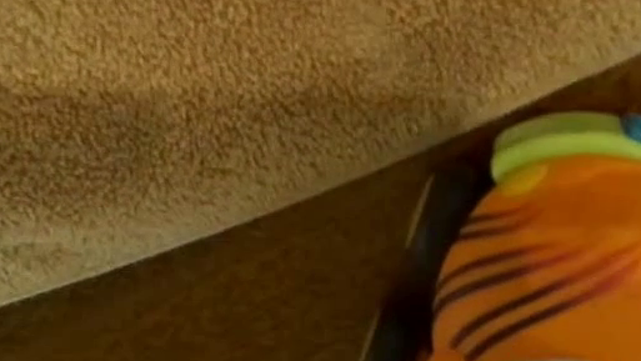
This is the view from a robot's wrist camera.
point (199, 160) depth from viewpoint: 24.3 centimetres
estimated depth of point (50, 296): 28.7 centimetres
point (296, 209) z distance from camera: 25.2 centimetres
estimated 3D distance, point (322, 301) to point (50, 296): 8.1 centimetres
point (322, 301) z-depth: 26.3 centimetres
